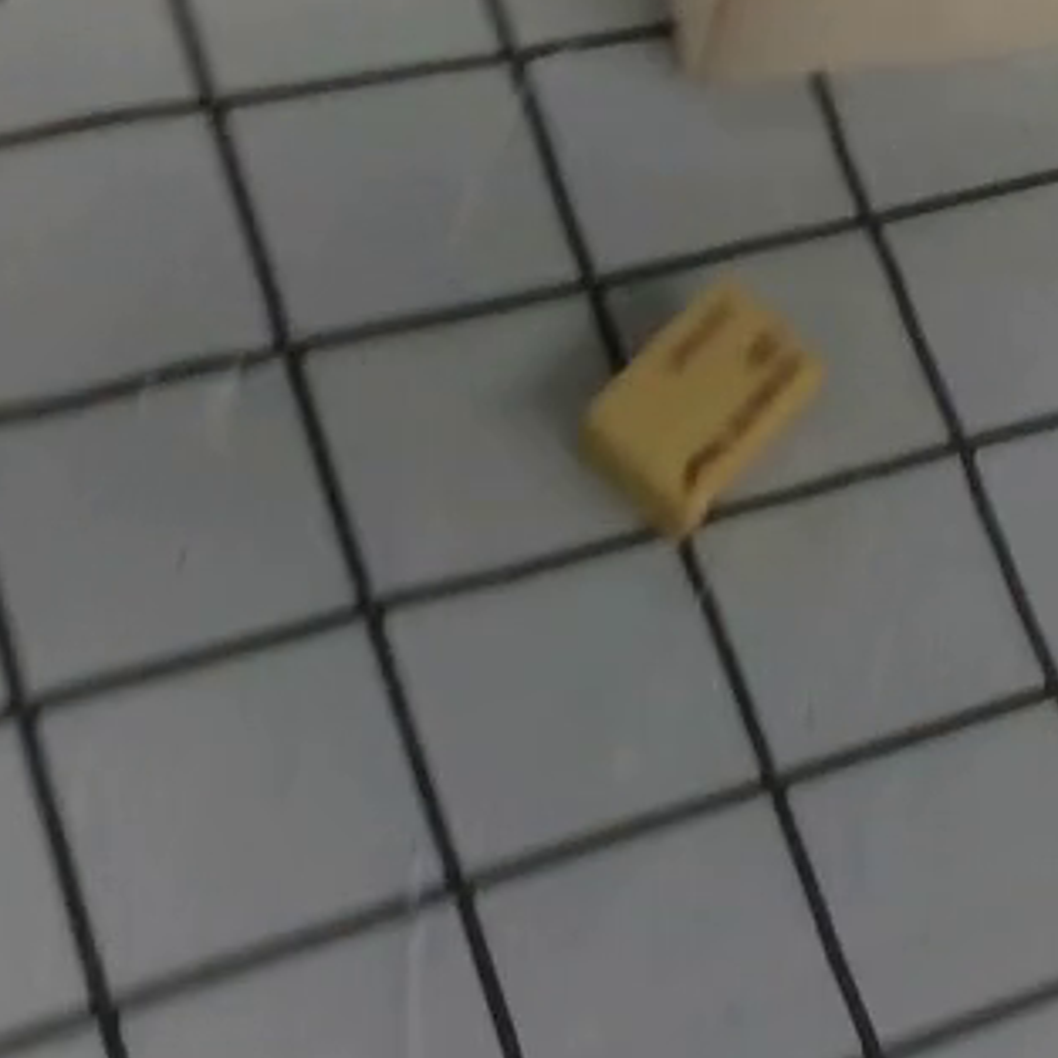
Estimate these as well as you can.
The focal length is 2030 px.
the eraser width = 25 millimetres
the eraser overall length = 38 millimetres
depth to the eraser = 316 millimetres
